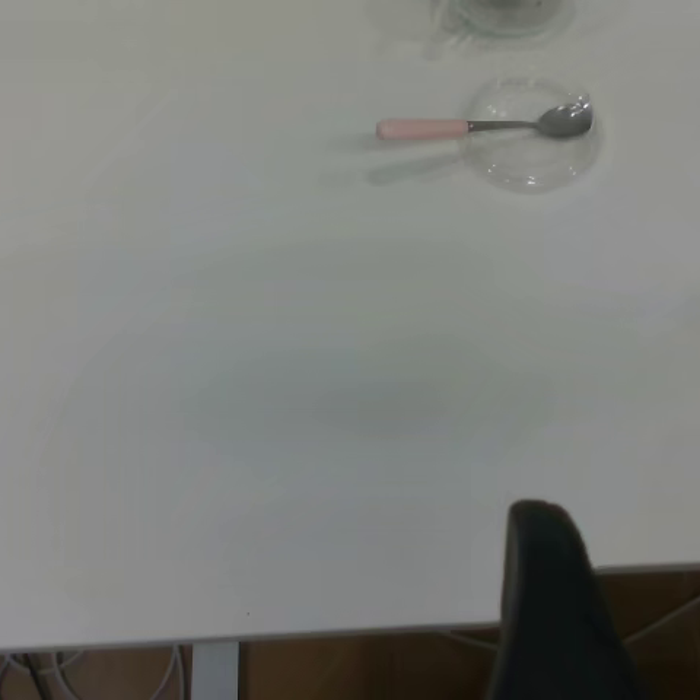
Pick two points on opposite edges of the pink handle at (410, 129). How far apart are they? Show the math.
Actual size ~ 5.8 cm
Edges: (376, 129), (467, 129)
Size in pixels = 467 - 376 = 91 px
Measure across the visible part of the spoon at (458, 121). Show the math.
Actual size ~ 13.6 cm
Edges: (378, 123), (592, 120)
Size in pixels = sqrt((592 - 378)**2 + (123 - 120)**2) = 214 px
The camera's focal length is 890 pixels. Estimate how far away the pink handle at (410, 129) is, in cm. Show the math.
Depth = focal length * actual size / size in pixels = 890 * 5.8 / 91 = 56.7 cm
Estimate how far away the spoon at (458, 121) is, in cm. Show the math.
Depth = focal length * actual size / size in pixels = 890 * 13.6 / 214 = 56.6 cm
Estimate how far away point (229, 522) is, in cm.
46.6
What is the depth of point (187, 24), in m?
0.614
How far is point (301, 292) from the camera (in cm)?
52.4
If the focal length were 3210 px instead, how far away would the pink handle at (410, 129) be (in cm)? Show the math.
Depth = focal length * actual size / size in pixels = 3210 * 5.8 / 91 = 204.6 cm
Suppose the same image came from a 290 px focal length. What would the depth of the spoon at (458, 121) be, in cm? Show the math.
Depth = focal length * actual size / size in pixels = 290 * 13.6 / 214 = 18.4 cm
